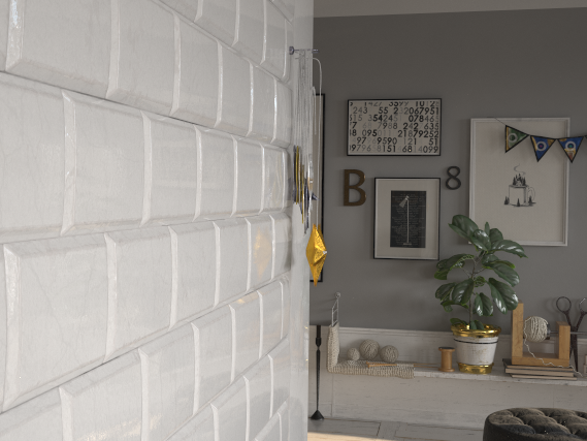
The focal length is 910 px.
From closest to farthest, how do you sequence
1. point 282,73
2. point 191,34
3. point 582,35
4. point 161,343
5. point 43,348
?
point 43,348 → point 161,343 → point 191,34 → point 282,73 → point 582,35

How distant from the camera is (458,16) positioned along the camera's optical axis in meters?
5.87

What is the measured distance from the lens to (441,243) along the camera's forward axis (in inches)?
233

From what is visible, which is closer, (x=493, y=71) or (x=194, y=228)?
(x=194, y=228)

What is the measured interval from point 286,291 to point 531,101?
444 centimetres

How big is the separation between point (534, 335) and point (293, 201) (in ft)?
13.8

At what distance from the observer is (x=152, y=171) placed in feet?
3.02

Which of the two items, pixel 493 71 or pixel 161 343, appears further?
pixel 493 71

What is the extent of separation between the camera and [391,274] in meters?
5.99

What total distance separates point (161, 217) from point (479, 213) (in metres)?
5.07

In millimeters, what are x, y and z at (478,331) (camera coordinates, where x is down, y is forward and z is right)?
(658, 5566, 1095)

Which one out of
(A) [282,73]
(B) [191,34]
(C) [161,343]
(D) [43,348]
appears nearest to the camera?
(D) [43,348]

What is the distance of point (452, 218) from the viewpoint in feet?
18.1

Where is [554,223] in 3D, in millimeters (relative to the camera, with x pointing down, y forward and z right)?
(18, 5787, 1601)

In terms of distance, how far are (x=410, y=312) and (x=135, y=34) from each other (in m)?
5.25

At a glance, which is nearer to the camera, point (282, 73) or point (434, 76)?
point (282, 73)

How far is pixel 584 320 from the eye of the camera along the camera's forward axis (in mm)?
5795

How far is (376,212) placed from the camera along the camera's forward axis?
5968 millimetres

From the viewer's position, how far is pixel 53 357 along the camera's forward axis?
0.69 m

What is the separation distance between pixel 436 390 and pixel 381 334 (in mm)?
499

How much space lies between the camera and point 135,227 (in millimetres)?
897

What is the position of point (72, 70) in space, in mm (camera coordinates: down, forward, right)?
(-121, 723, -178)

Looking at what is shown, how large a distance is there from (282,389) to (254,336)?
0.28 m
